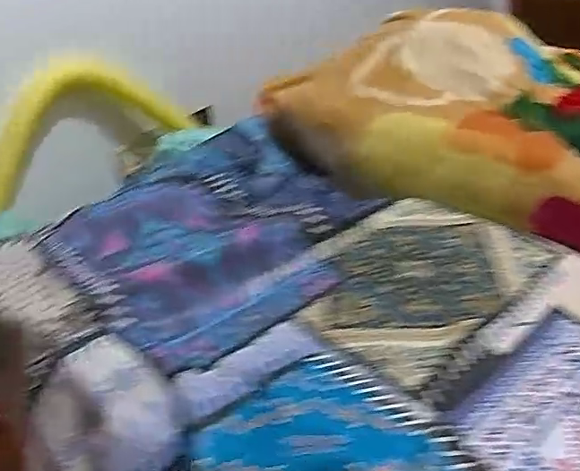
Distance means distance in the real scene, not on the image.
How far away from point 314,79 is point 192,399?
57.9cm

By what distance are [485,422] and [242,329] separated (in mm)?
193

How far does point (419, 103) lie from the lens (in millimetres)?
685

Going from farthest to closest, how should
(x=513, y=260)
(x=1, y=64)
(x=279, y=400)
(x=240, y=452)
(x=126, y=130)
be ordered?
1. (x=126, y=130)
2. (x=1, y=64)
3. (x=513, y=260)
4. (x=279, y=400)
5. (x=240, y=452)

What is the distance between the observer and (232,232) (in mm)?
487

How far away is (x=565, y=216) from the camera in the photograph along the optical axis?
51.9 cm

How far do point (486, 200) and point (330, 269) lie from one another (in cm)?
20.8

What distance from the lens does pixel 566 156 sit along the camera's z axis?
1.822 ft

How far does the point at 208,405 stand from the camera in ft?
1.141

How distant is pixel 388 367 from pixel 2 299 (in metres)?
0.320

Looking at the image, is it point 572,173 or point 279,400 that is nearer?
point 279,400

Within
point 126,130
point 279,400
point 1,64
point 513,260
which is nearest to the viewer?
point 279,400

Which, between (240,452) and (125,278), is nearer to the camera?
(240,452)

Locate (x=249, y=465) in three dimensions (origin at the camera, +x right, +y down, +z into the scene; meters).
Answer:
(-0.021, 0.137, 0.312)

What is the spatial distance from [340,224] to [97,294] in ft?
0.781

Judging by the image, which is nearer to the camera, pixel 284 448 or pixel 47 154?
pixel 284 448

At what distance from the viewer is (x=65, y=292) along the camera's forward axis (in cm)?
41.3

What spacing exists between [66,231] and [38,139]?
72.4 cm

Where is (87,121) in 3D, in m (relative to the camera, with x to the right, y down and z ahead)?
(-0.446, -0.280, 1.204)

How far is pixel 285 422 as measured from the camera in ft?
1.100

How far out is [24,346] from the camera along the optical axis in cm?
37.8

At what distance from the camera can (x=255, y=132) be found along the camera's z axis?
77.2 cm

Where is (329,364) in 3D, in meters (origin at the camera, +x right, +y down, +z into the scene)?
(0.029, 0.089, 0.381)
